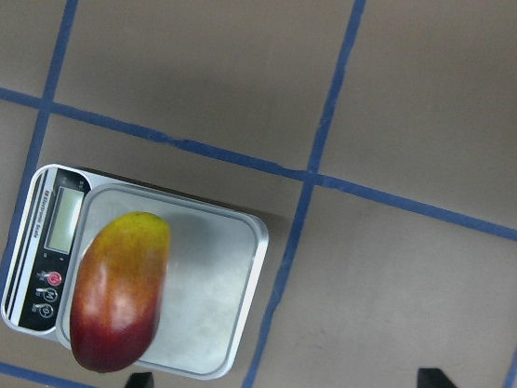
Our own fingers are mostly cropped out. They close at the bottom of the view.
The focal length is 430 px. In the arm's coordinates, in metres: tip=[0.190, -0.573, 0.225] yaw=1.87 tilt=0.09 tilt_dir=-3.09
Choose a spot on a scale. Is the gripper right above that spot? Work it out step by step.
Scale: at (218, 247)
Going straight down, the gripper lands at: (259, 282)
Error right in the picture ≈ -0.034 m
Error up in the picture ≈ 0.036 m
Picture right, in the arm's axes = (cos(yaw), sin(yaw)) = (cos(1.87), sin(1.87)) = (-0.295, 0.956)
Picture up, in the arm's axes = (-sin(yaw), cos(yaw)) = (-0.956, -0.295)
Move = error right * picture right + error up * picture up = -0.034 * (-0.295, 0.956) + 0.036 * (-0.956, -0.295) = (-0.024, -0.043) m
New position = tip + move = (0.190, -0.573) + (-0.024, -0.043) = (0.166, -0.616) m
Distance to move = sqrt((-0.024)^2 + (-0.043)^2) = 0.049 m
Lined up (within 0.02 m)? 0.049 >= 0.02, so no
